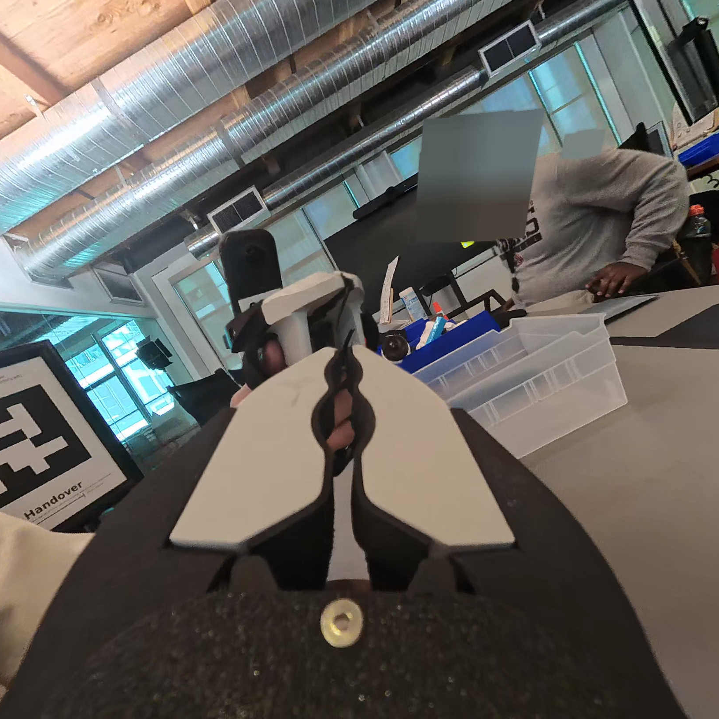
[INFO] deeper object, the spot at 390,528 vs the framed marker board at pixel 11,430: framed marker board at pixel 11,430
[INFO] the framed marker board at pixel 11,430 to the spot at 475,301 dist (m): 3.94
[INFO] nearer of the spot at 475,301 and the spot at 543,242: spot at 543,242
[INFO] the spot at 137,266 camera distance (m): 4.73
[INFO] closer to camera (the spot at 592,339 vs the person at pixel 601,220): spot at 592,339
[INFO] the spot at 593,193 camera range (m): 0.94
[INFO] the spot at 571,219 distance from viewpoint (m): 0.97
